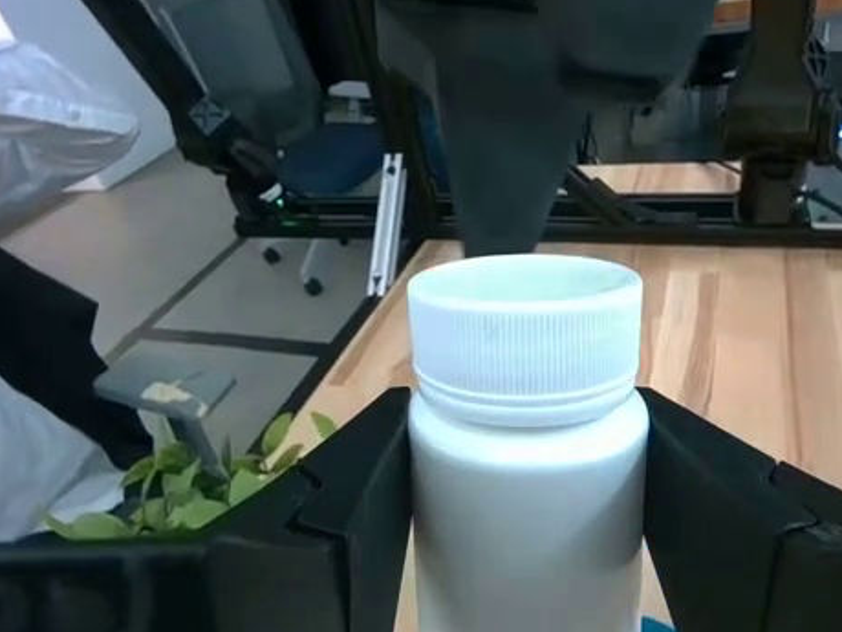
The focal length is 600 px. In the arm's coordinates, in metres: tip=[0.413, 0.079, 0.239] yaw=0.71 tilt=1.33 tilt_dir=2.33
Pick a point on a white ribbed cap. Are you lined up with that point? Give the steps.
White ribbed cap: pixel (526, 319)
Spot straight below the gripper: (534, 419)
Error right in the picture ≈ 0.004 m
Error up in the picture ≈ -0.019 m (measured in the arm's xy plane; from this camera angle, the point appears above the landing spot)
Picture right, in the arm's axes = (cos(yaw), sin(yaw)) = (cos(0.71), sin(0.71)) = (0.758, 0.652)
Picture up, in the arm's axes = (-sin(yaw), cos(yaw)) = (-0.652, 0.758)
Move = error right · picture right + error up · picture up = 0.004 · (0.758, 0.652) + (-0.019) · (-0.652, 0.758) = (0.015, -0.012) m
Goal = tip + move = (0.413, 0.079) + (0.015, -0.012) = (0.428, 0.067) m
Length of the move = √(0.015² + (-0.012)²) = 0.019 m
Lined up (within 0.02 m)? 0.019 < 0.02, so yes
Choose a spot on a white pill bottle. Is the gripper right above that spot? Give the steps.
White pill bottle: pixel (529, 422)
Spot straight below the gripper: (534, 419)
Error right in the picture ≈ 0.001 m
Error up in the picture ≈ -0.023 m
Picture right, in the arm's axes = (cos(yaw), sin(yaw)) = (cos(0.71), sin(0.71)) = (0.758, 0.652)
Picture up, in the arm's axes = (-sin(yaw), cos(yaw)) = (-0.652, 0.758)
Move = error right · picture right + error up · picture up = 0.001 · (0.758, 0.652) + (-0.023) · (-0.652, 0.758) = (0.016, -0.017) m
Goal = tip + move = (0.413, 0.079) + (0.016, -0.017) = (0.429, 0.062) m
Length of the move = √(0.016² + (-0.017)²) = 0.023 m
Lined up (within 0.02 m)? 0.023 ≥ 0.02, so no
